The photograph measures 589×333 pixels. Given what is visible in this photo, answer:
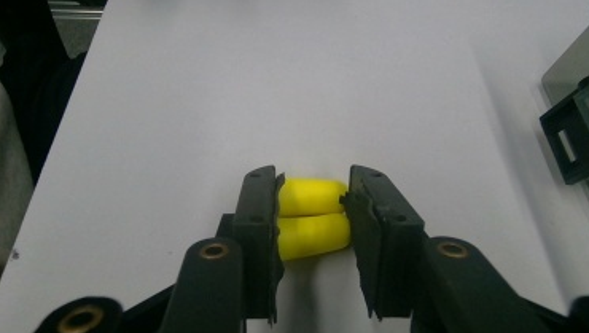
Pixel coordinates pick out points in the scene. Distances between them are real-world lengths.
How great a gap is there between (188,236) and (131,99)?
6.3 centimetres

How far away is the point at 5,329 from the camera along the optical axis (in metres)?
0.093

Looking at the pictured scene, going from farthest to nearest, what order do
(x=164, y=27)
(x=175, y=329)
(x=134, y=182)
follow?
1. (x=164, y=27)
2. (x=134, y=182)
3. (x=175, y=329)

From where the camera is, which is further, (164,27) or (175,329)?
(164,27)

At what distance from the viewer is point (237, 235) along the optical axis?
0.066 m

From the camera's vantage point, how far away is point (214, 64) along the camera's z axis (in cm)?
14.5

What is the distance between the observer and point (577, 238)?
0.375 ft

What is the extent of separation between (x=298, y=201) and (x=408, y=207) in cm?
2.9

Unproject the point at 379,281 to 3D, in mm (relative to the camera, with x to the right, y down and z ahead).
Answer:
(17, 23, 71)

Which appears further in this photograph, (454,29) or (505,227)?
(454,29)

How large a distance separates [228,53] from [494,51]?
11.7cm

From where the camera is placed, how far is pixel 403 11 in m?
0.167

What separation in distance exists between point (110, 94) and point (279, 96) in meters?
0.067

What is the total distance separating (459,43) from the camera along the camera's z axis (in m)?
0.158

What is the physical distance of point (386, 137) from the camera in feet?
0.428

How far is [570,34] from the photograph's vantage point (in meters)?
0.164

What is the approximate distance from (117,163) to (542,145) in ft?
0.512

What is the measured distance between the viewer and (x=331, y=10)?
0.542ft

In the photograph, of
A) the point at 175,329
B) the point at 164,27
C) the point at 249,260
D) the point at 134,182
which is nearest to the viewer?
the point at 175,329

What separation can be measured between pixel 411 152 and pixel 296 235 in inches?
2.42

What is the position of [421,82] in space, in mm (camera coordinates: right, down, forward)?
(52, -35, 145)

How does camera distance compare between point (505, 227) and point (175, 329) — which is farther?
point (505, 227)

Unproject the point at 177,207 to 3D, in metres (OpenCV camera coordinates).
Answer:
(-0.039, 0.014, 0.113)
